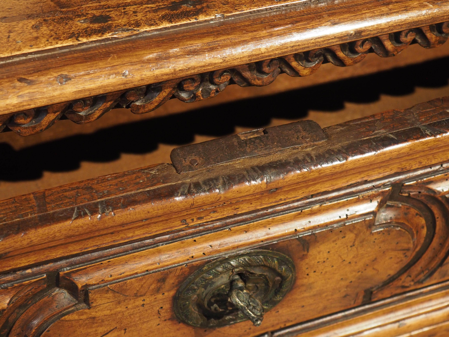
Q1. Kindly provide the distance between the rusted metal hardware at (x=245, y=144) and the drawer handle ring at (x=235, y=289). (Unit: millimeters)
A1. 89

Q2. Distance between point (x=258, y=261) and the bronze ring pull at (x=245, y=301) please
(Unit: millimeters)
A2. 27

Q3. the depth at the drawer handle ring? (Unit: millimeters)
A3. 448

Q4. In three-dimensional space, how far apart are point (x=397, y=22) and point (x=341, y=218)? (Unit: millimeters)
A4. 123

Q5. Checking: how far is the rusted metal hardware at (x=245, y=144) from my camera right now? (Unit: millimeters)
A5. 428

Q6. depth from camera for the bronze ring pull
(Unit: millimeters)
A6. 443

